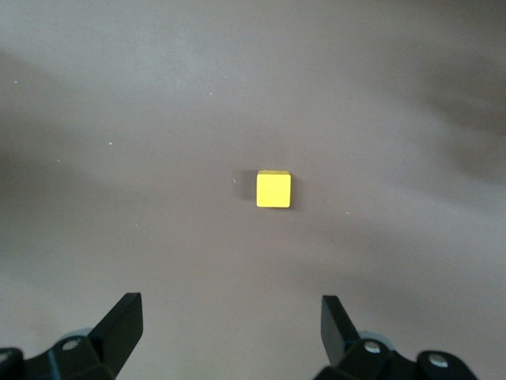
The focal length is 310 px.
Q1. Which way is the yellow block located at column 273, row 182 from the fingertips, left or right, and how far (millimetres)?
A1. right 41

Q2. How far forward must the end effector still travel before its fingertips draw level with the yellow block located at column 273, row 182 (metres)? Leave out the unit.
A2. 0.30

